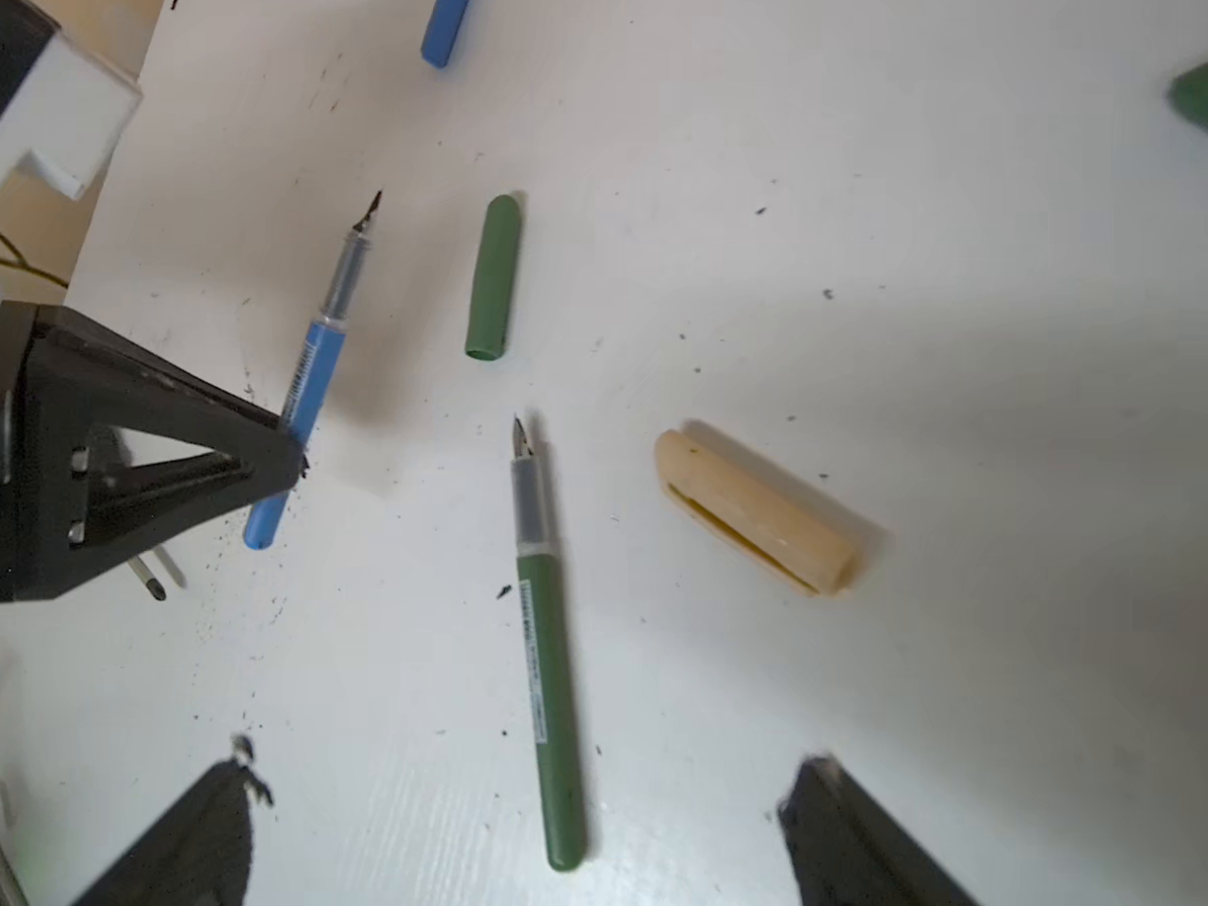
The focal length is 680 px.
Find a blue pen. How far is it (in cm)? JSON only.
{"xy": [332, 322], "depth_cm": 22.3}
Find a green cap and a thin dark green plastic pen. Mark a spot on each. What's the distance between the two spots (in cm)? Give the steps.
Green cap: pixel (494, 271), depth ≈ 25.0 cm
Thin dark green plastic pen: pixel (541, 596), depth ≈ 20.7 cm
Difference in the image plane ≈ 10.2 cm
Depth difference = 25.0 - 20.7 = 4.3 cm
Total distance = √(difference in the image plane² + depth difference²) = √(10.2² + 4.3²) = 11.1 cm
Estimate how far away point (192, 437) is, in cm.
20.0
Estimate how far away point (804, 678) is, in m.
0.166
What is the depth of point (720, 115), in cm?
21.9
